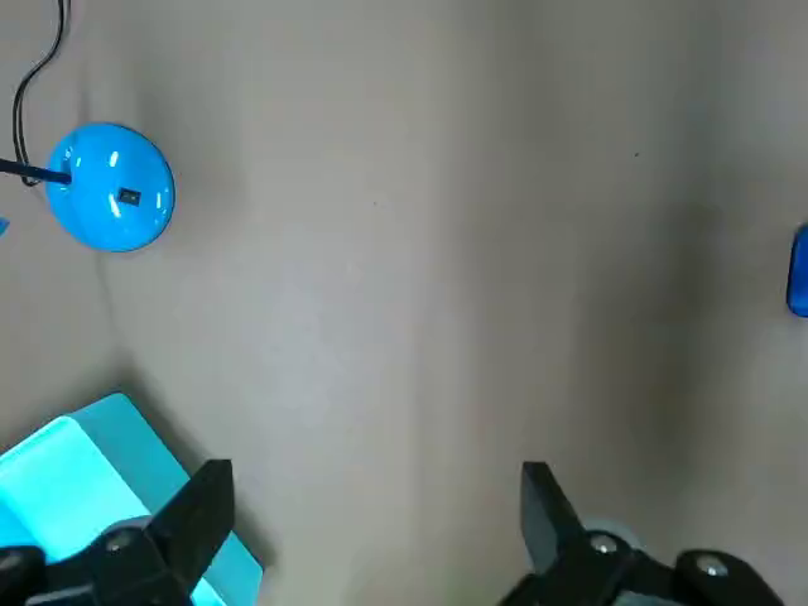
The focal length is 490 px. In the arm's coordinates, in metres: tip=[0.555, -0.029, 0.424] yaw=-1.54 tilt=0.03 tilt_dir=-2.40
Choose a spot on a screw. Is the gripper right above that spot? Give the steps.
Screw: at (708, 562)
Spot straight below the gripper: (397, 297)
Error right in the picture ≈ 0.063 m
Error up in the picture ≈ 0.013 m, after correcting for the viewing angle (in raw pixels, the point is below the landing spot)
Picture right, in the arm's axes = (cos(yaw), sin(yaw)) = (cos(-1.54), sin(-1.54)) = (0.031, -1.000)
Picture up, in the arm's axes = (-sin(yaw), cos(yaw)) = (1.000, 0.031)
Move = error right × picture right + error up × picture up = 0.063 × (0.031, -1.000) + 0.013 × (1.000, 0.031) = (0.015, -0.063) m
Target = tip + move = (0.555, -0.029) + (0.015, -0.063) = (0.570, -0.092) m
Length of the move = √(0.015² + (-0.063)²) = 0.065 m
Lined up (within 0.02 m)? 0.065 ≥ 0.02, so no
